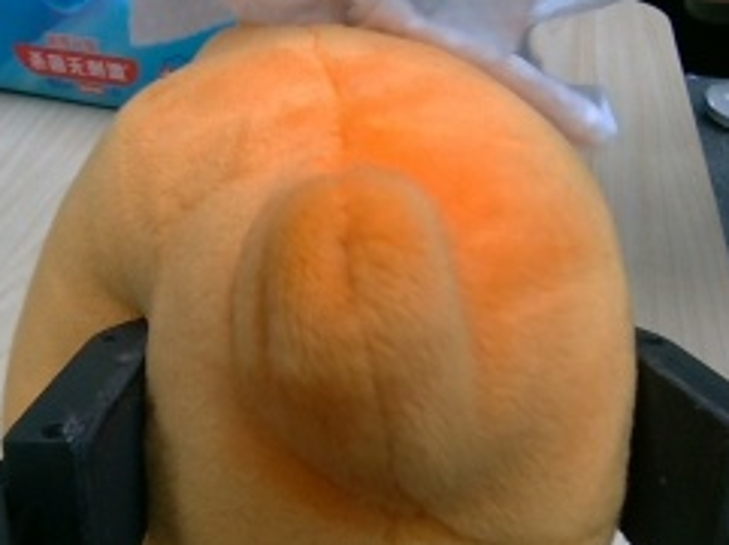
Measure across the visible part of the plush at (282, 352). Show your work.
Actual span ≈ 9.0 cm
Edges: (13, 352), (630, 352)
Span in pixels = 630 − 13 = 617 px
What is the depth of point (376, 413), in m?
0.066
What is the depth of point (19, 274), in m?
0.241
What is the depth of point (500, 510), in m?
0.070
